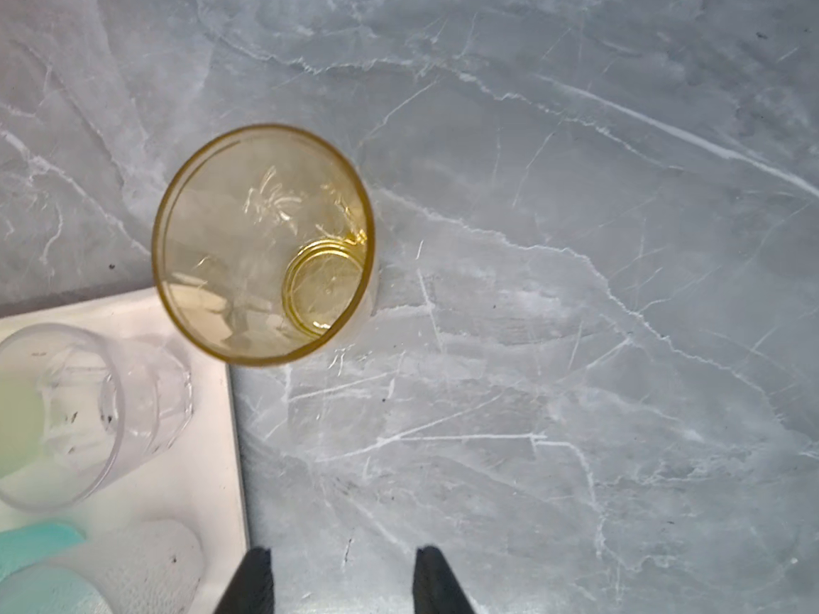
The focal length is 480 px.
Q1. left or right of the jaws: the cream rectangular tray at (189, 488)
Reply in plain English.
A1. Going by the photo, left.

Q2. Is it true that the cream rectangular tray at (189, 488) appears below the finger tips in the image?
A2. No.

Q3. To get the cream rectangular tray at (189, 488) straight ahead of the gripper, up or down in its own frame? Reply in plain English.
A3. It's down.

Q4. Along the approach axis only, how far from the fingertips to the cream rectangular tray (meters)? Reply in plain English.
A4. The cream rectangular tray: 0.161m.

